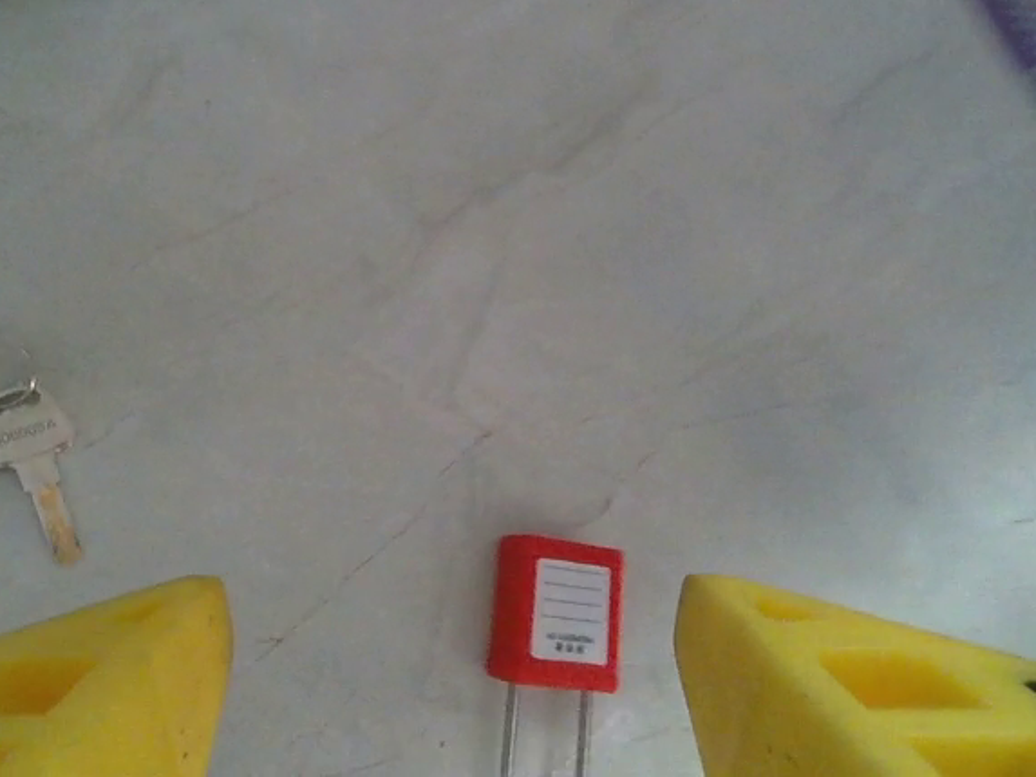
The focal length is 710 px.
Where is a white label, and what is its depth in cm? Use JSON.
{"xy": [572, 606], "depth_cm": 22.7}
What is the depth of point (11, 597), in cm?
18.9
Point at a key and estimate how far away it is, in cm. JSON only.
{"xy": [24, 452], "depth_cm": 19.9}
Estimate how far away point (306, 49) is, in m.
0.274
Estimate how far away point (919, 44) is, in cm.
44.8
